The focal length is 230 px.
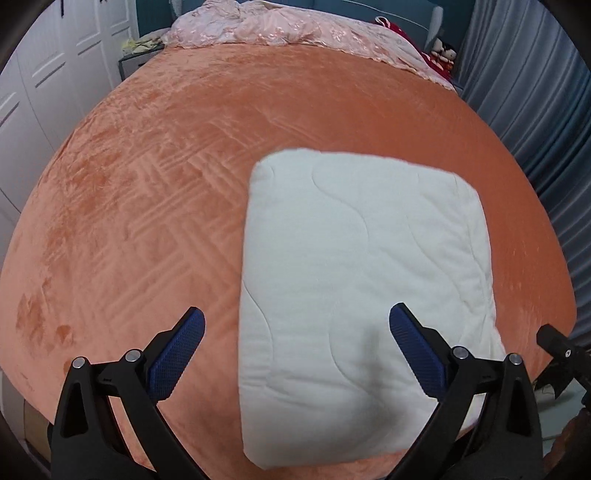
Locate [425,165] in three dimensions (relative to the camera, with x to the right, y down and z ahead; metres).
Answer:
(0.270, -0.154, 0.399)

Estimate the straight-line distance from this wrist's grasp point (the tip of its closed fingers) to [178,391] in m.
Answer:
0.178

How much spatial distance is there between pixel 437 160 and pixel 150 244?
57.3 centimetres

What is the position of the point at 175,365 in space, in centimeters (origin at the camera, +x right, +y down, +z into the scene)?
(-5.0, 5.2, 7.3)

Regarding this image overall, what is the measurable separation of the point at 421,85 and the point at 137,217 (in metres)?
1.174

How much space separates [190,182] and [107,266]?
0.175m

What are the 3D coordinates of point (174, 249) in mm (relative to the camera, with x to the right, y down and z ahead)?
(-152, 12, 253)

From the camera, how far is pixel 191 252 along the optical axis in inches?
10.02

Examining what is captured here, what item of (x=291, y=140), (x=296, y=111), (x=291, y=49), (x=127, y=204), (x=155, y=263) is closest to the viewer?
(x=155, y=263)

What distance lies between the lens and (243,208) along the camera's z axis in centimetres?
29.4

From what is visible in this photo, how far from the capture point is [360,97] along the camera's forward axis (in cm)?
51.9

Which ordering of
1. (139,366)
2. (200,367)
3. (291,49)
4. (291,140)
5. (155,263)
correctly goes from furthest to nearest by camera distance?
(291,49)
(291,140)
(155,263)
(200,367)
(139,366)

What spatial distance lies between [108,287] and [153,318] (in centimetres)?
8.3

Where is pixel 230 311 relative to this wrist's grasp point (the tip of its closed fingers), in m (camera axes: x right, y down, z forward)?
(-0.070, 0.043, 0.096)

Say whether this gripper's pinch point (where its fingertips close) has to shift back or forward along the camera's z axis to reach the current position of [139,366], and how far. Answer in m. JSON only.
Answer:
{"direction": "back", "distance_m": 0.074}

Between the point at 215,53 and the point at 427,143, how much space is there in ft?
2.889

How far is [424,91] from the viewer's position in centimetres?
69.9

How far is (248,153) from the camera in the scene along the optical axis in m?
0.346

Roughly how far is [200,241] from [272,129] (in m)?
0.253

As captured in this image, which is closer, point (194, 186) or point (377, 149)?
point (194, 186)

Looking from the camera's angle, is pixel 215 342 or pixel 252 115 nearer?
pixel 215 342

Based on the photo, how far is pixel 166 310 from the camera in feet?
0.706

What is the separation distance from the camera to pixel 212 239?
267 mm

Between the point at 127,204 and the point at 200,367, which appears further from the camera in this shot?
the point at 127,204

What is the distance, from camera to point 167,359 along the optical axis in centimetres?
6.8

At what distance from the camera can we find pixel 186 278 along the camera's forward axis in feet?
0.779

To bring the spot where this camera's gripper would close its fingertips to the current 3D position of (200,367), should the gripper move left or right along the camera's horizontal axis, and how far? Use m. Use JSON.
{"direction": "left", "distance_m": 0.099}
